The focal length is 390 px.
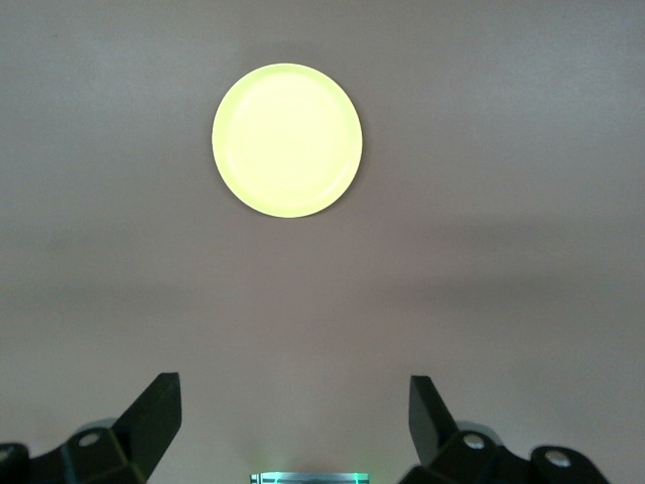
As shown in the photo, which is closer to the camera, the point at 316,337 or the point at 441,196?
the point at 441,196

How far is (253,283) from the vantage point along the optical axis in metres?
0.541

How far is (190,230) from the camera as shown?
52.5cm

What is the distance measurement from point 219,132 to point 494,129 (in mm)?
346

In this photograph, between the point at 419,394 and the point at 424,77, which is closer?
the point at 419,394

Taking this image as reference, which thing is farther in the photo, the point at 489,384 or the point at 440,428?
the point at 489,384

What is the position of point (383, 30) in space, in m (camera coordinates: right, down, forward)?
(0.070, -0.256, 0.465)

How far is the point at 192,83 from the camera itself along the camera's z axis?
1.581 ft

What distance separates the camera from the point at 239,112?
484 millimetres

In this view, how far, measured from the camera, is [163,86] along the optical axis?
48.3 centimetres

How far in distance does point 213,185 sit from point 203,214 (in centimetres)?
4.2

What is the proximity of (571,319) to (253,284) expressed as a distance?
45.0cm

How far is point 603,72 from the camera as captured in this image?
47.3cm

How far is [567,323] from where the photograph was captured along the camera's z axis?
546 millimetres

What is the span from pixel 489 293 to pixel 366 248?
0.184 meters

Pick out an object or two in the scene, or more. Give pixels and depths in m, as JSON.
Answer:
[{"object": "yellow plate", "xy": [287, 139], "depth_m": 0.494}]

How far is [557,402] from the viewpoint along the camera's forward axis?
1.881 ft

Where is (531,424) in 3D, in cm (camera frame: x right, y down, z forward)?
(31.1, 27.2, 58.2)
